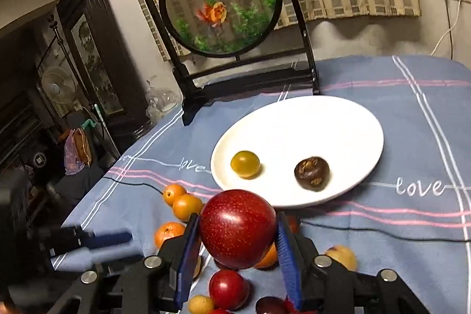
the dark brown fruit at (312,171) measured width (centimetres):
4.3
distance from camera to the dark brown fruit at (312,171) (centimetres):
25.8
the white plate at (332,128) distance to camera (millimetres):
343
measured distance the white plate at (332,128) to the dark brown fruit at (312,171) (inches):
5.0
